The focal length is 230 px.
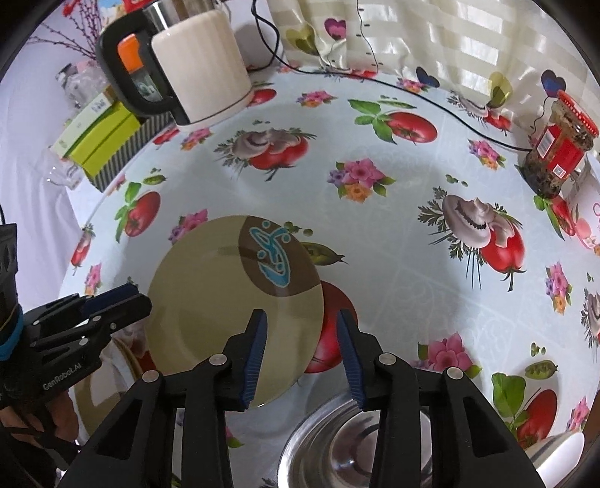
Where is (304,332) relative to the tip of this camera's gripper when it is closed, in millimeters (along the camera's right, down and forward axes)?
(2, 11, 7)

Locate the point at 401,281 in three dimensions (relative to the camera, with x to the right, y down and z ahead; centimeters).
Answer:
(7.4, 1.9, 15.5)

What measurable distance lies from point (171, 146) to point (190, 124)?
1.79 inches

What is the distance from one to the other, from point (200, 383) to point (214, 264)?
126mm

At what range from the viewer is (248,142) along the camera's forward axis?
0.250 m

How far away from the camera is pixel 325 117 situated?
0.814 feet

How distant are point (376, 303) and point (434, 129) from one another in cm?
22.7

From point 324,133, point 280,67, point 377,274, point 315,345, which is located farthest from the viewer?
point 280,67

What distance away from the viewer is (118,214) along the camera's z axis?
25.4 cm

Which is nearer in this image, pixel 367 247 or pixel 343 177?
pixel 367 247

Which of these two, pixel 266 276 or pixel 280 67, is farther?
pixel 280 67

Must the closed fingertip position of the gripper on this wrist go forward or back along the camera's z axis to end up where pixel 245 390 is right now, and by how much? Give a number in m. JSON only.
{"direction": "back", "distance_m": 0.064}

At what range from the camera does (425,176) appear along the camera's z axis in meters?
0.188

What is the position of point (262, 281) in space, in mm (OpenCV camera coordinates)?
(-26, 19, 163)

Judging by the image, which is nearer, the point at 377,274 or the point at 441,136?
the point at 377,274

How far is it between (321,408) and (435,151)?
25.6 cm

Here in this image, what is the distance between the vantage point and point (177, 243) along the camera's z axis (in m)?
0.181

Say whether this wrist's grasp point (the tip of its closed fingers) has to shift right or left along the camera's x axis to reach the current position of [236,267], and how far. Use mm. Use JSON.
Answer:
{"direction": "left", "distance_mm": 49}

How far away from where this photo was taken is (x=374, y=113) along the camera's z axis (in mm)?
240

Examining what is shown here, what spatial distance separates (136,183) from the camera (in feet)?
0.892

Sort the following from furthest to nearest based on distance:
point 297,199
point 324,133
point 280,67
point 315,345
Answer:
1. point 280,67
2. point 324,133
3. point 297,199
4. point 315,345

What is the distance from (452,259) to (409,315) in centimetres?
5.9

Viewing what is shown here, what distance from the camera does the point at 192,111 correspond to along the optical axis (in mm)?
261

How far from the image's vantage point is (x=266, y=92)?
1.017ft

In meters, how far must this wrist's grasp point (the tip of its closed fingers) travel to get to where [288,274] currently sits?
0.037

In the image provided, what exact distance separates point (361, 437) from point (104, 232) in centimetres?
38.3

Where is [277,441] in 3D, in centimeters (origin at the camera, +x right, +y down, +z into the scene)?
(-1.5, 13.0, 12.2)
